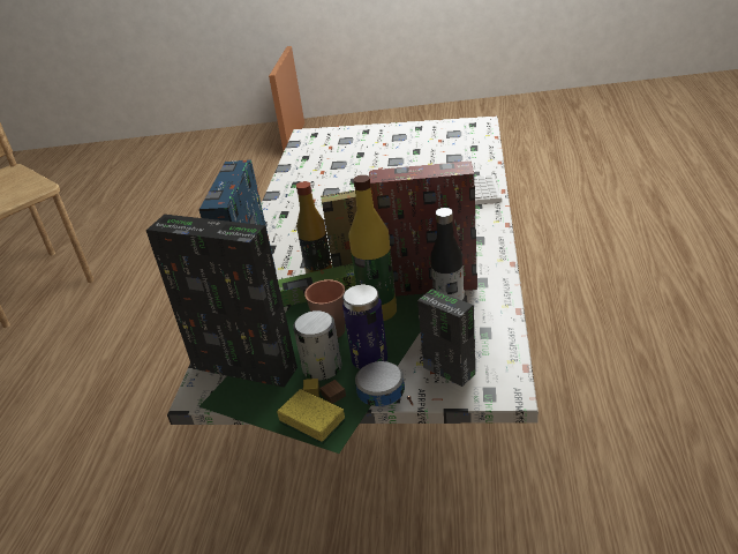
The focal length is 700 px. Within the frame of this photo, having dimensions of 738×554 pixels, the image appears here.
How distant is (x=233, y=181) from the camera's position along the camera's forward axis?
136.0 centimetres

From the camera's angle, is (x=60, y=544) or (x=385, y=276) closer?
(x=385, y=276)

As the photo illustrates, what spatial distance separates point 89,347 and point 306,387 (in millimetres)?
1733

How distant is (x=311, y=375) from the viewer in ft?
4.20

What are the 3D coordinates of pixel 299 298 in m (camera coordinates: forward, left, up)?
(1.481, 0.147, -0.045)

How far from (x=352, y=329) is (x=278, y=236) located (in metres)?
0.56

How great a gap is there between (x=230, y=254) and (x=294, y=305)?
37.1 cm

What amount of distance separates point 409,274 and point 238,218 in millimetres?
364

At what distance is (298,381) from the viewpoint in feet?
4.24

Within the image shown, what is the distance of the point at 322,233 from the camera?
4.840 feet

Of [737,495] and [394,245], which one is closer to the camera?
[394,245]

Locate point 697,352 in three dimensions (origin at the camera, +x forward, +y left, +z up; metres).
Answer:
(2.305, -1.075, -0.247)

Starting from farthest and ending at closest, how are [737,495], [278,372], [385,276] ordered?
[737,495] → [385,276] → [278,372]

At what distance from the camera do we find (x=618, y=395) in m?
2.19

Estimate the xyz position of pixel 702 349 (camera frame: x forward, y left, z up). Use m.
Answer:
(2.315, -1.099, -0.237)

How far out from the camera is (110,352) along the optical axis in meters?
2.65

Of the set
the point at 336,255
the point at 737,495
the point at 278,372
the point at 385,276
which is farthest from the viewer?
the point at 737,495

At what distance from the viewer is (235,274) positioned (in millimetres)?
1156

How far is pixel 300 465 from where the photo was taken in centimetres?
209.8

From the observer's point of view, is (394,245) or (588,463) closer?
(394,245)

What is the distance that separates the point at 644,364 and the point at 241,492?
133.3 cm

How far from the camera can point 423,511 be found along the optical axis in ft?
6.29

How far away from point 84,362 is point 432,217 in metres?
1.77
